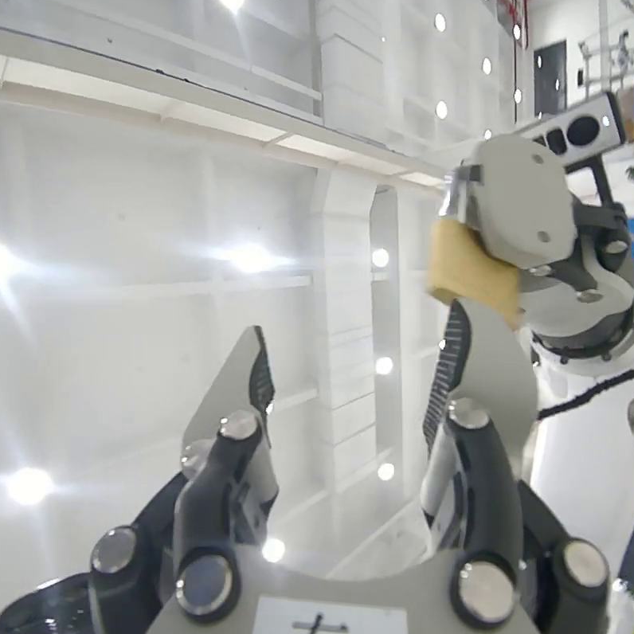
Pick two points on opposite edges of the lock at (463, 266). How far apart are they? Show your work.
Physical span ≈ 4.0 cm
Opposite edges: (429, 253), (518, 287)
Span in the image = √((518 - 429)² + (287 - 253)²) = 95 px
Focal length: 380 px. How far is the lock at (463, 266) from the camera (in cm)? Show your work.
Distance from the camera = focal length × physical span / span in the image = 380 × 4.0 / 95 = 16.0 cm
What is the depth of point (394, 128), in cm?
546.7
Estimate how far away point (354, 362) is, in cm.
539.0
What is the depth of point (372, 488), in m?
5.835
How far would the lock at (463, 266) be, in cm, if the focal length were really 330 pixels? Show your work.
Distance from the camera = focal length × physical span / span in the image = 330 × 4.0 / 95 = 13.9 cm
